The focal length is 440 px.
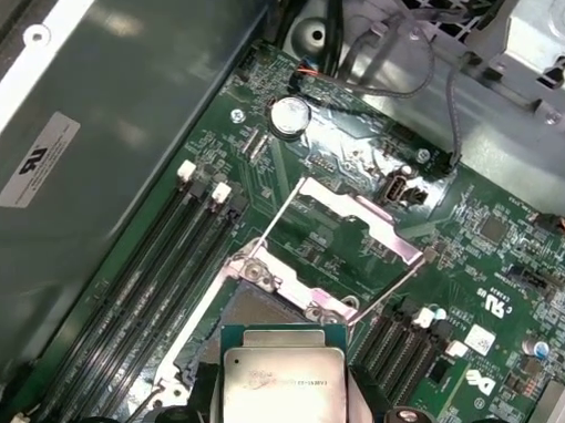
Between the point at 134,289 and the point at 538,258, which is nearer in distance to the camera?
the point at 134,289

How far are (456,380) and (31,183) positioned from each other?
20.7 centimetres

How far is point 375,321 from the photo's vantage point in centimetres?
22.8

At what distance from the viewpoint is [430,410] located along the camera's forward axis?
0.219 m

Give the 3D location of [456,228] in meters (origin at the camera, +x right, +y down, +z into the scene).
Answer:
(0.092, 0.009, 0.236)

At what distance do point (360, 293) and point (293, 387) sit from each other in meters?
0.092

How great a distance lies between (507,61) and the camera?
161mm

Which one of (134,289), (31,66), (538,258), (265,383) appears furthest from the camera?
(538,258)

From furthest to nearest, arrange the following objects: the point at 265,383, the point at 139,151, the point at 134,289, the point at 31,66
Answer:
the point at 134,289, the point at 139,151, the point at 265,383, the point at 31,66

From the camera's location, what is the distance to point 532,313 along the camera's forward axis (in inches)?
9.24

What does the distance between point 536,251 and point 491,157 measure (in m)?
0.057

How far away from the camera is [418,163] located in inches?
9.33

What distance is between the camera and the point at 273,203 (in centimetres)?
23.0

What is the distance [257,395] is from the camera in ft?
0.478

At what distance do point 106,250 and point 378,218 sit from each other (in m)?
0.137

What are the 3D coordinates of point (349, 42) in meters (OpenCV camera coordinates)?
(0.039, -0.100, 0.257)

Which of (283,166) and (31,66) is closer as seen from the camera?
(31,66)

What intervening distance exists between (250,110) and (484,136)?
13.5 cm

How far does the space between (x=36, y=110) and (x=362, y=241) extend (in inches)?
6.66

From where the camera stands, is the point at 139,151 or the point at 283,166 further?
the point at 283,166

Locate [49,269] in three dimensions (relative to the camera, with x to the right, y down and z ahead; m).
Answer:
(-0.095, 0.024, 0.173)

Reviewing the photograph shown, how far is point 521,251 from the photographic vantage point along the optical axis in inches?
9.33

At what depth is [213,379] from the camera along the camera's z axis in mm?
133
